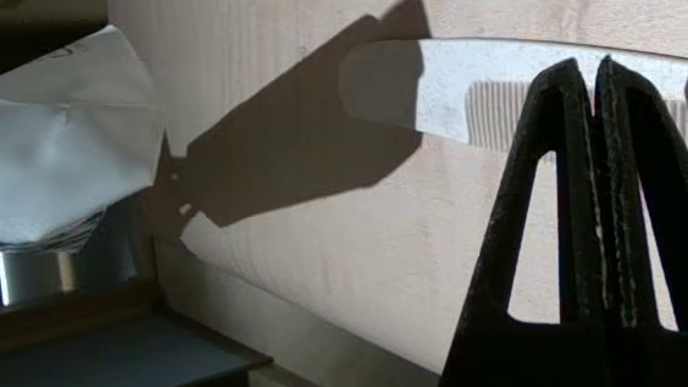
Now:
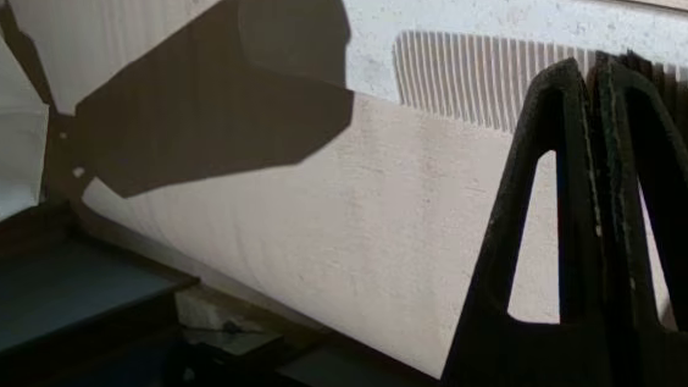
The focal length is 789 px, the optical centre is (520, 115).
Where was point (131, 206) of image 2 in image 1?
[227, 237]
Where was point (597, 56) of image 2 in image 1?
hidden
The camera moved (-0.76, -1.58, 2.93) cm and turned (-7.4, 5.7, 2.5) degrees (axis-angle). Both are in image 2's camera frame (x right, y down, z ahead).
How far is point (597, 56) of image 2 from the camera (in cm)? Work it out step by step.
In image 1: hidden, so can't triangulate
Depth ≈ 12.9 cm
